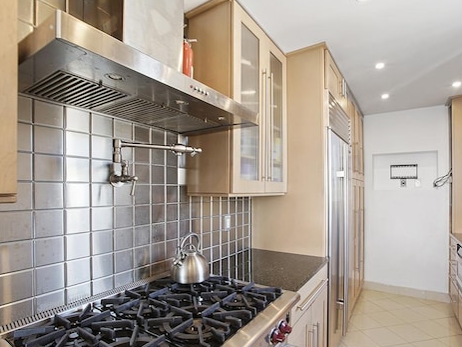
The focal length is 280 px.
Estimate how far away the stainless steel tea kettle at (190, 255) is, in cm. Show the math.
Endpoints: (190, 232), (190, 284)
Physical size: about 24.5 cm
Size in pixels = 284 - 232 = 52 px
Depth = focal length * physical size / size in pixels = 280 * 24.5 / 52 = 131.9 cm
